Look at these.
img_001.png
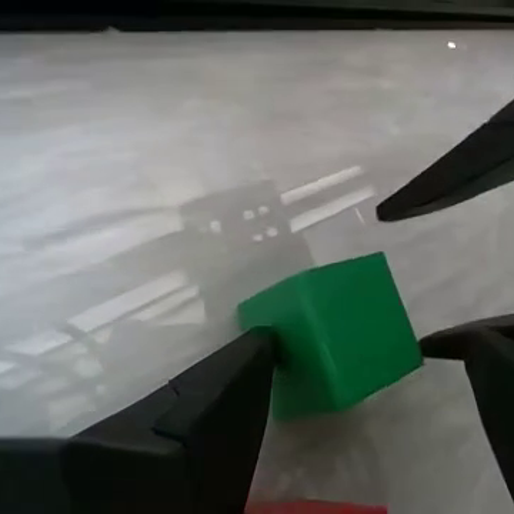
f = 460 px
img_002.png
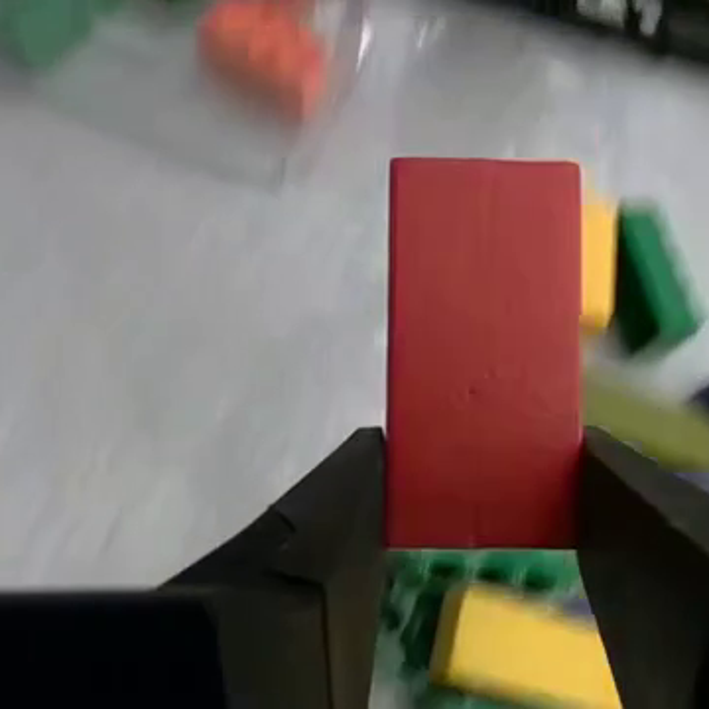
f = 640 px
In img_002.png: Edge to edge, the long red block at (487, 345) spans 2.9 cm.
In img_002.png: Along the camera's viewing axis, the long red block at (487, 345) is 9.7 cm out.
